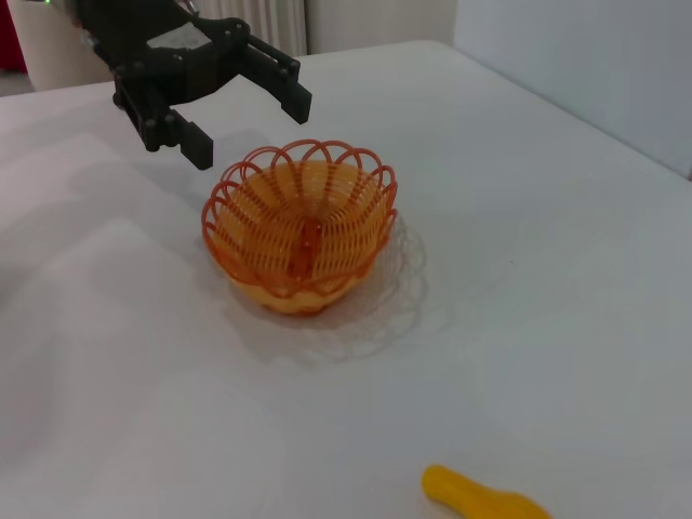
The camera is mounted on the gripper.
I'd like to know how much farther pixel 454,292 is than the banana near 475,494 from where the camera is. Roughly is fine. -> 14 centimeters
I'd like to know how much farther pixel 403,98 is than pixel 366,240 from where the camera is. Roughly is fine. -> 26 centimeters
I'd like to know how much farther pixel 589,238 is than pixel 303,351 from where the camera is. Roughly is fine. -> 10 centimeters
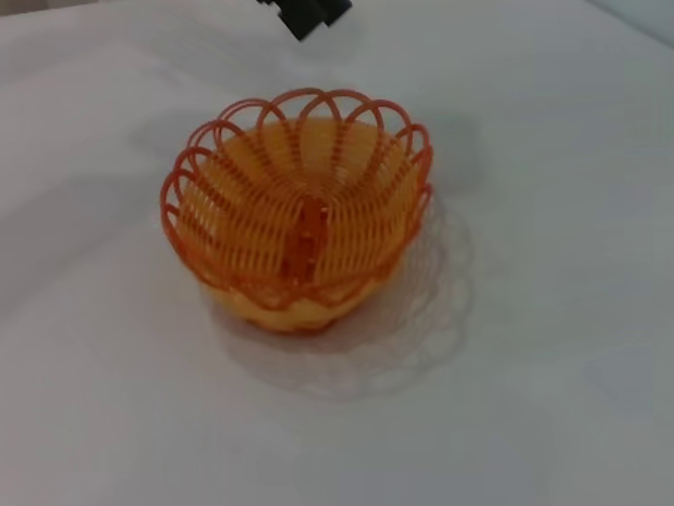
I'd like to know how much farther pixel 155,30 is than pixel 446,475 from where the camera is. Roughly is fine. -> 39 centimeters
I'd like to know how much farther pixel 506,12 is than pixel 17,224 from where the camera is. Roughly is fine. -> 24 centimeters
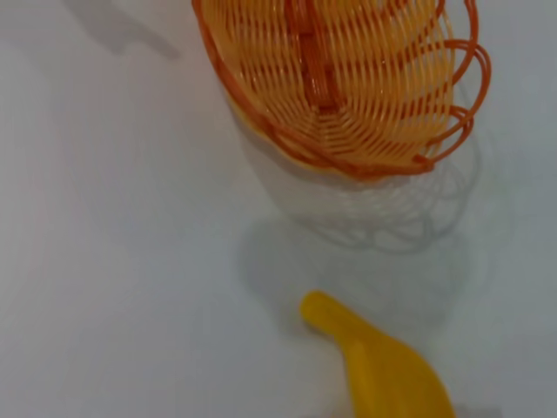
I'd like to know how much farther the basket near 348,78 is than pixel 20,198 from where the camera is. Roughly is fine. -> 4 centimeters
